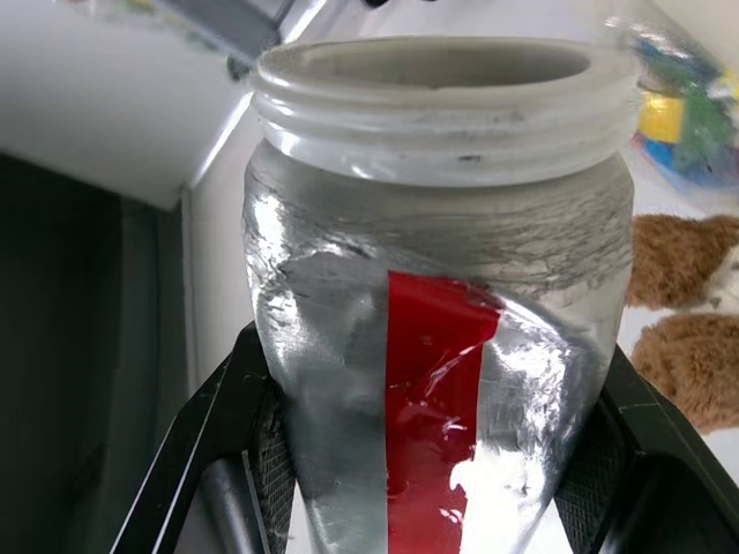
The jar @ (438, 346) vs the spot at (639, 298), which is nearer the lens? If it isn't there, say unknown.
the jar @ (438, 346)

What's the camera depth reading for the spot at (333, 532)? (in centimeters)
7.7 centimetres

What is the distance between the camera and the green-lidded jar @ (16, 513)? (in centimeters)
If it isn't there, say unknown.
unknown

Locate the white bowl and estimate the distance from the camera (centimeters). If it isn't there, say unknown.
unknown

